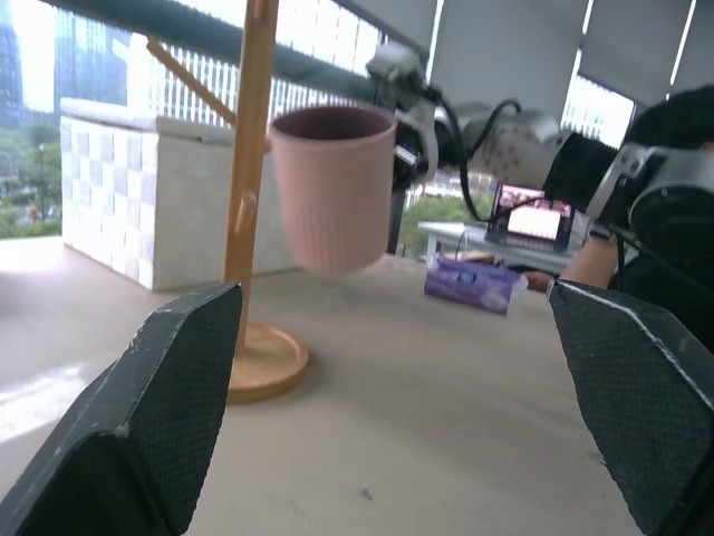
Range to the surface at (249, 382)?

30.9 cm

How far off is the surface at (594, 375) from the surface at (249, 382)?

26.6 cm

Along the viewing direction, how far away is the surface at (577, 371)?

8.5 cm

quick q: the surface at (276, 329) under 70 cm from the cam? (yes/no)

yes

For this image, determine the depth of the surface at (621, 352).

7.3 cm

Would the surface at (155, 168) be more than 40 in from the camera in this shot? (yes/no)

no

